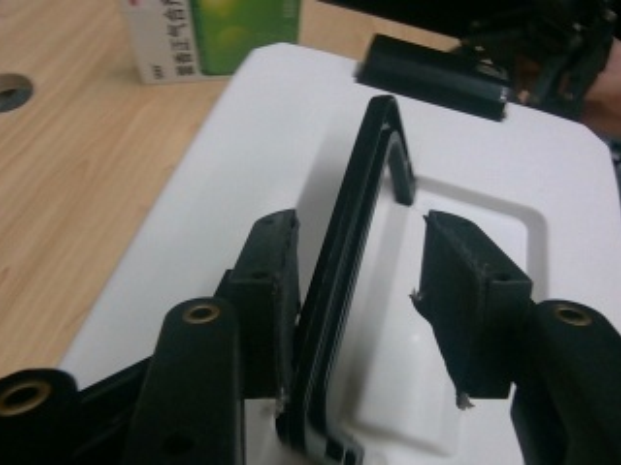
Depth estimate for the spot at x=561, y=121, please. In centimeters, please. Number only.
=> 19.1
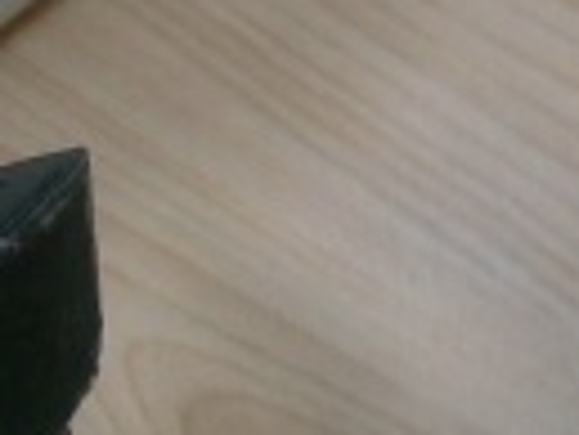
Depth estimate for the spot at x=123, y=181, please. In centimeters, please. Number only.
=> 17.9
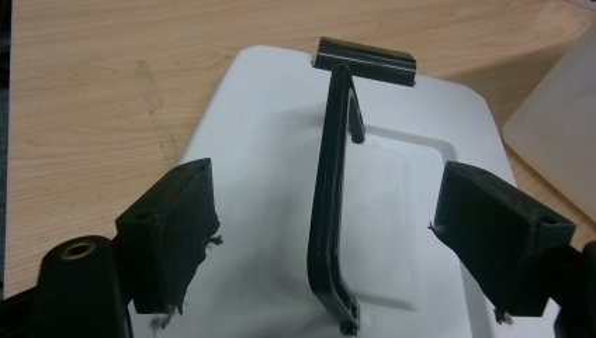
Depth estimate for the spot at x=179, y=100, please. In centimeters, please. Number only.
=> 21.0
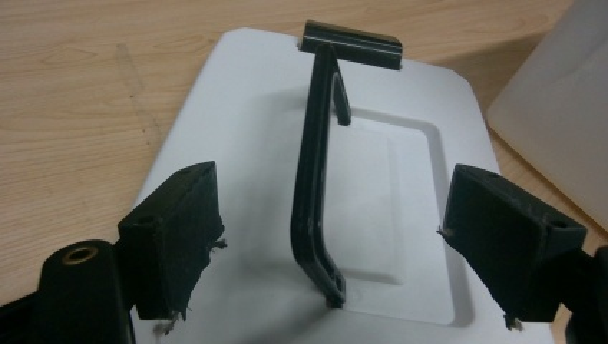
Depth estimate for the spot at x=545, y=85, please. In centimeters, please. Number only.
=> 18.3
